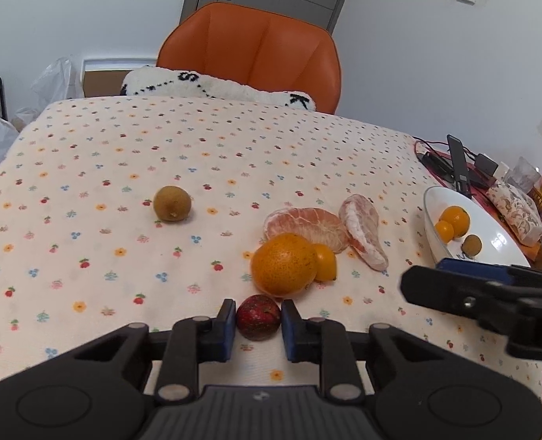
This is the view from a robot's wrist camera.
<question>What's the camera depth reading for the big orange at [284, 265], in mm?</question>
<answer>166 millimeters</answer>
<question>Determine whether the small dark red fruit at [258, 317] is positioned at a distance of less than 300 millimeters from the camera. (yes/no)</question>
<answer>Yes</answer>
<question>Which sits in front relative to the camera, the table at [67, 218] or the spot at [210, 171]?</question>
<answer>The table at [67, 218]</answer>
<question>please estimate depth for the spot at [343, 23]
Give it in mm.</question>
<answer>1418 millimeters</answer>
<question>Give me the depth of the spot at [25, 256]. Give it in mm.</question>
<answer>144 millimeters</answer>
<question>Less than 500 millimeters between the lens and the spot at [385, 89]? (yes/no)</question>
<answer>No</answer>
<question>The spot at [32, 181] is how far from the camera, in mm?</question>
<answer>193 millimeters</answer>
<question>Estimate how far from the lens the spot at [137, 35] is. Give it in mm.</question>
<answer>1182 millimeters</answer>
